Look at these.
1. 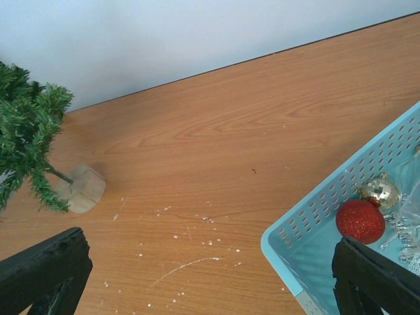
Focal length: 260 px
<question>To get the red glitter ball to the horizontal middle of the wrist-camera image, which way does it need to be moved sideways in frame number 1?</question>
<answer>Left.</answer>
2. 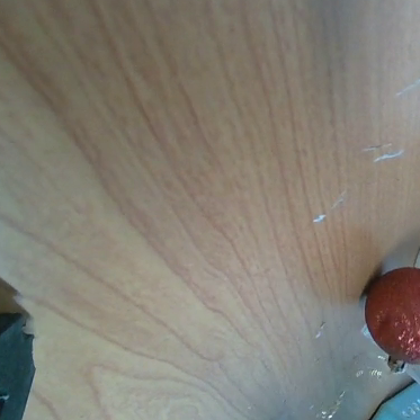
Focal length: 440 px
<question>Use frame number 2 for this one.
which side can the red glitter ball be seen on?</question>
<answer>Right.</answer>
